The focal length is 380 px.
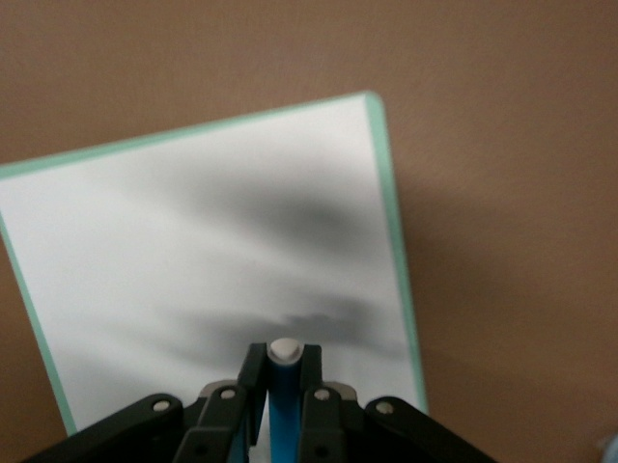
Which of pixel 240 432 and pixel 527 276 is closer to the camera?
pixel 240 432

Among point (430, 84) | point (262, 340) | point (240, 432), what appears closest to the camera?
point (240, 432)

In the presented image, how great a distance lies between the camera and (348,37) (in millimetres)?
189

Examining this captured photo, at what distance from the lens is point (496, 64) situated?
0.617 feet

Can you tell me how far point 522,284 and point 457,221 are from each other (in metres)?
0.052

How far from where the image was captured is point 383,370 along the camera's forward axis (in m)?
0.217

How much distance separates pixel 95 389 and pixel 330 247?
0.557 ft

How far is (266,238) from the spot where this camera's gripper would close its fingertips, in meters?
0.072

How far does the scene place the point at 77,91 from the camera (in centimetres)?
19.9

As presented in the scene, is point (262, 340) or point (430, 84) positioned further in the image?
point (262, 340)

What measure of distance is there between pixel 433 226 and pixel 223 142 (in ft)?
0.399

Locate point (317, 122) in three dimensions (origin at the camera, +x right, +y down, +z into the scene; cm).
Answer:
(0.3, -5.8, 19.5)

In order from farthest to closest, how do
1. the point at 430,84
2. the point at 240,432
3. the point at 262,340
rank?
the point at 262,340 → the point at 430,84 → the point at 240,432

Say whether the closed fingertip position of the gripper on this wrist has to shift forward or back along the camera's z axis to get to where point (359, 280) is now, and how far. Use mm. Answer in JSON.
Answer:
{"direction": "forward", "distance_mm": 44}

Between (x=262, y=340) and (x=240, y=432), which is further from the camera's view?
(x=262, y=340)

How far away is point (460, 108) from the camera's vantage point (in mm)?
192

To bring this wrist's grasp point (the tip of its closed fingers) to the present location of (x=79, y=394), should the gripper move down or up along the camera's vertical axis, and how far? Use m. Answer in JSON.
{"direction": "down", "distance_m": 0.040}

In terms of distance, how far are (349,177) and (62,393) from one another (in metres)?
0.219

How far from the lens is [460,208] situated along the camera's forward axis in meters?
0.201

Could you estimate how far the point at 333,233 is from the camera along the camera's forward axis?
204mm

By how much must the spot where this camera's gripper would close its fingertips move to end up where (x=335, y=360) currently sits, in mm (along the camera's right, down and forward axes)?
(25, 14, 53)

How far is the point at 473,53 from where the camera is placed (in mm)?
188

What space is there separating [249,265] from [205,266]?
25 mm

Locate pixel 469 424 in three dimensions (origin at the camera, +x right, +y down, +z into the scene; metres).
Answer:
(0.095, 0.115, 0.222)

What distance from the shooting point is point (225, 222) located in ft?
0.676

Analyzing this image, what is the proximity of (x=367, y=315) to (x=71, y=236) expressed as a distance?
0.174 m

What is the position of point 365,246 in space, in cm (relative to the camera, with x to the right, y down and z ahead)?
(3.0, 0.7, 20.5)
